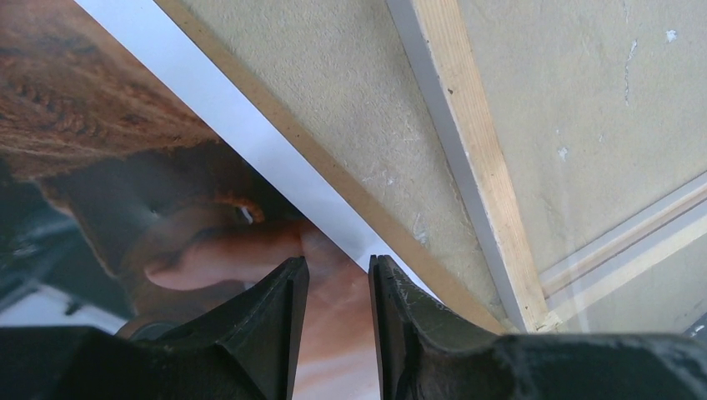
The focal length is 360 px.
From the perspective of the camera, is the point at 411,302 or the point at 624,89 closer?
the point at 411,302

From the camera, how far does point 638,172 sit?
0.198 meters

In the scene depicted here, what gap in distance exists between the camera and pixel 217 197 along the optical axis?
13.5cm

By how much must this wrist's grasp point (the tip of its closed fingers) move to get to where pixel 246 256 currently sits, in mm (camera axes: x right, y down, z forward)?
(-39, -3, 0)

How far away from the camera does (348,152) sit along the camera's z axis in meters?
0.146

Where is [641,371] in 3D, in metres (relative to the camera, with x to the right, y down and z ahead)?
(0.024, 0.014, 0.030)

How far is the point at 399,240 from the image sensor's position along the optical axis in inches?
6.62

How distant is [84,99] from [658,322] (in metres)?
0.368

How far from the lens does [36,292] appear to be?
0.430 feet

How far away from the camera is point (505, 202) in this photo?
0.505 ft

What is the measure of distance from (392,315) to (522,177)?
118 millimetres

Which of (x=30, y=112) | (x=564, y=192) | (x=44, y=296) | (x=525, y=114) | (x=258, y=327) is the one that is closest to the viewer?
(x=258, y=327)

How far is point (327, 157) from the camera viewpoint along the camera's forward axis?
0.471 feet

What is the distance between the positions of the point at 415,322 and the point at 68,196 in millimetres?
123

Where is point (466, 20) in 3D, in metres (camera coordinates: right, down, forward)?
(0.042, -0.071, 0.138)

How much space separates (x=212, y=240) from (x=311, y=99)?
68mm

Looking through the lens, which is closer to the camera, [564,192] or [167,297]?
[167,297]

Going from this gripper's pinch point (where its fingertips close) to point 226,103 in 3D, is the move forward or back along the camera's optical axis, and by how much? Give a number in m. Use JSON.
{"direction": "back", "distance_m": 0.025}

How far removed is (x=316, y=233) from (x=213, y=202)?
0.143 feet

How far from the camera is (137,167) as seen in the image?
123mm

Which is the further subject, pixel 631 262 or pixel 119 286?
pixel 631 262

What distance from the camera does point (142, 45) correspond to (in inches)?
4.30

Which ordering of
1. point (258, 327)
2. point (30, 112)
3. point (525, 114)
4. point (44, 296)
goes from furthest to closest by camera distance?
point (525, 114) > point (44, 296) > point (30, 112) > point (258, 327)

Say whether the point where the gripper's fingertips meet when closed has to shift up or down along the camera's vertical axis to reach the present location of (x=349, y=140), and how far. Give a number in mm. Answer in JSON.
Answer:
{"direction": "up", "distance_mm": 50}

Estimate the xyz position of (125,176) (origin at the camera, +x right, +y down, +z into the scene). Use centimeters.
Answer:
(-8.1, -0.9, 12.3)

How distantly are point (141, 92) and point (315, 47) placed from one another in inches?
2.35

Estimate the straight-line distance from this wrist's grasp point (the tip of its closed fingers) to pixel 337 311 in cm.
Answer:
3.7
